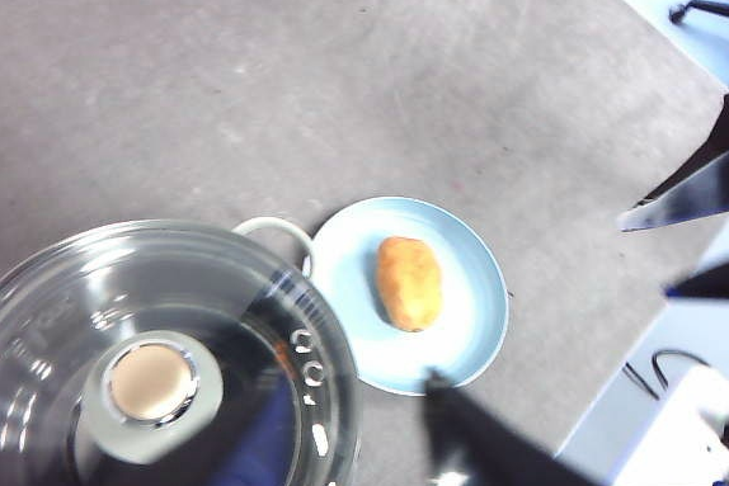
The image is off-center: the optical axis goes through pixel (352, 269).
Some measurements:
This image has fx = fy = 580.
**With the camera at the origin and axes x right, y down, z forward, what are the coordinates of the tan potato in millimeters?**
52, 4, 521

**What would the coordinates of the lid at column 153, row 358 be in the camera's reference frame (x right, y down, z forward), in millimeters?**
-104, 46, 300

